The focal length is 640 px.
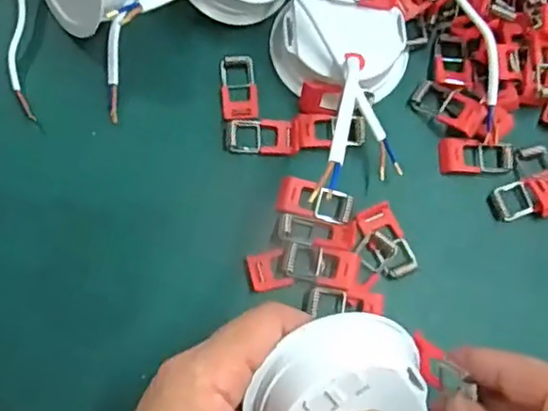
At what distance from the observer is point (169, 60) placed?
13.15 inches

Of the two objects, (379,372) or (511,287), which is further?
(511,287)

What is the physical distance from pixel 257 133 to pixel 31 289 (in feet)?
0.447

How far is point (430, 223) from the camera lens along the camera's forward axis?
1.067 ft

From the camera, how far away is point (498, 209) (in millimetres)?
327

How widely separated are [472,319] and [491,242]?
4.1 cm

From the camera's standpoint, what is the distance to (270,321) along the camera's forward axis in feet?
0.764

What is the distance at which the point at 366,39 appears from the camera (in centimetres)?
32.9

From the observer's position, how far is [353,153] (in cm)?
33.2

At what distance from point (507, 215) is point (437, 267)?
0.146ft

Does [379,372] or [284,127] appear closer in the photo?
[379,372]

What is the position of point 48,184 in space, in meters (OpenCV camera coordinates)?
(-0.114, -0.010, 0.316)

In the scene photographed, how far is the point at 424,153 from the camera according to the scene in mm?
334

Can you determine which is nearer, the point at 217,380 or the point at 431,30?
the point at 217,380

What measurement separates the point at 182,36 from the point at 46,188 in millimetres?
107

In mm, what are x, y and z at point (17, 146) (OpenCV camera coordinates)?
(-130, -30, 317)

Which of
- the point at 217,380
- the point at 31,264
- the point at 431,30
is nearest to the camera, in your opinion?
the point at 217,380

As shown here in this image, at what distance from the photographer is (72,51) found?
0.330 meters

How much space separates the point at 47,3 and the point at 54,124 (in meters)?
0.068

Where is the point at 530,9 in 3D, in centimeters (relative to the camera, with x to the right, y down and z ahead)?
(13.3, -10.2, 34.1)

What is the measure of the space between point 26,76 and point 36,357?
144mm

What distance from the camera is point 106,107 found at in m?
0.325

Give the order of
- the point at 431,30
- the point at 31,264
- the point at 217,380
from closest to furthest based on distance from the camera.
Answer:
the point at 217,380 → the point at 31,264 → the point at 431,30
